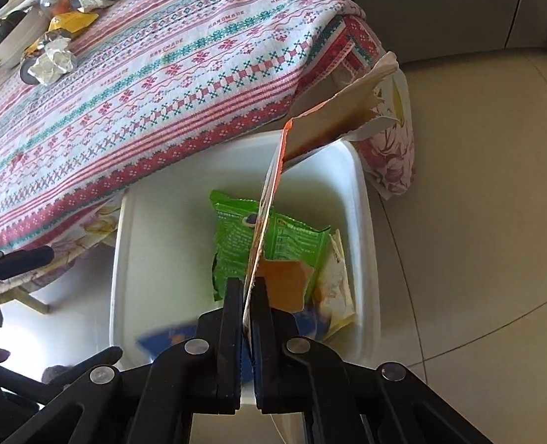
Input: Camera-to-point at (148, 290) range, in centimeters?
Output: 27.9
Input: the depth at the point at (80, 99), in centimeters?
Output: 28.5
Input: Could you estimate how far the point at (198, 52) is from the camera, in centimeters?
Output: 25.1
